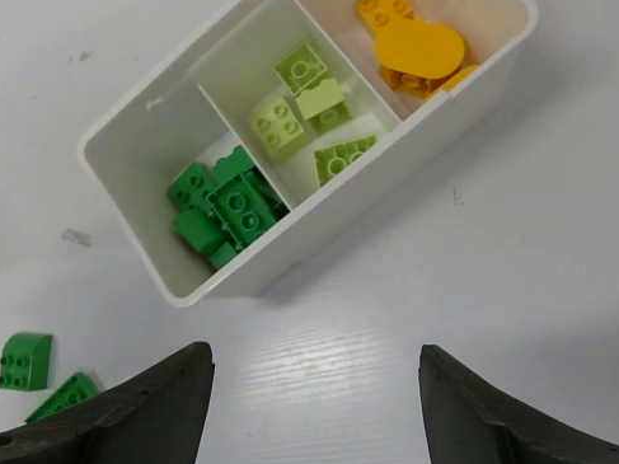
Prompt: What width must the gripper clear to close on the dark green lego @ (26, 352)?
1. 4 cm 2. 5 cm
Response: 1

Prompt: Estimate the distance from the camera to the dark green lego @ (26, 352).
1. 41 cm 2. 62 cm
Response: 1

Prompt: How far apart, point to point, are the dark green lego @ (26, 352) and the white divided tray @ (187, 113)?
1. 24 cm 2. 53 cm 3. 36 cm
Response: 1

